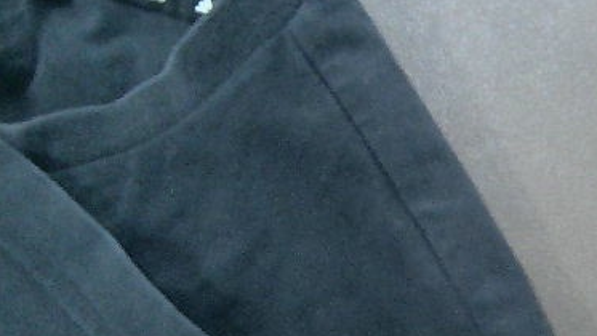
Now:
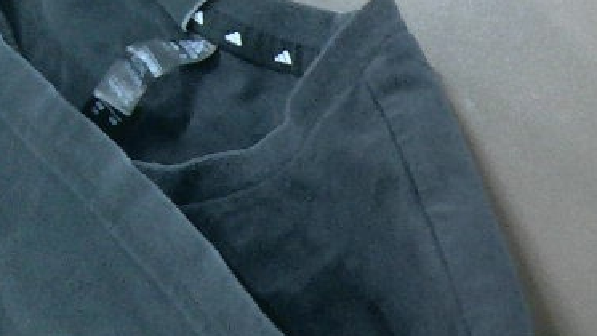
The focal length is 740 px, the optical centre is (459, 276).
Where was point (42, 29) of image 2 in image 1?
out of view
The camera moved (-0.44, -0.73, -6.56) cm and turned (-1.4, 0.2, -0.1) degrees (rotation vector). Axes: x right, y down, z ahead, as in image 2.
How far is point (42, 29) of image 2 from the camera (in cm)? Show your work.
Same point in image 1: out of view, so can't triangulate
Estimated depth ≈ 27.7 cm
